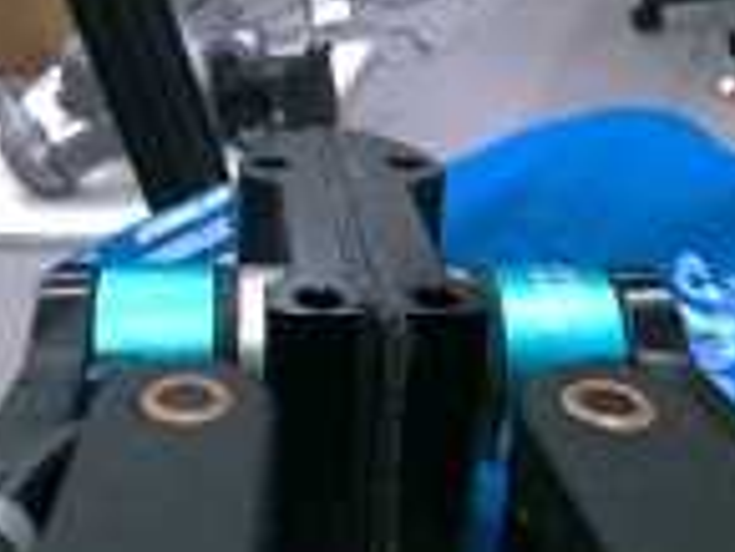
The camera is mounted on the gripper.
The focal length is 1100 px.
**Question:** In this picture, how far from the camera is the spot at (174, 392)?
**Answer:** 0.075 metres

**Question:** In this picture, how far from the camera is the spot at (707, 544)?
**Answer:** 0.064 metres

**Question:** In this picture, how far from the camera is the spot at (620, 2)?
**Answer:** 2.253 metres

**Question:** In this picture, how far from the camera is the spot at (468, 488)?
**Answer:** 0.091 metres

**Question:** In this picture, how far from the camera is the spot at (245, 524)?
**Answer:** 0.062 metres

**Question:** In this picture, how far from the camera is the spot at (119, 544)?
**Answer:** 0.059 metres

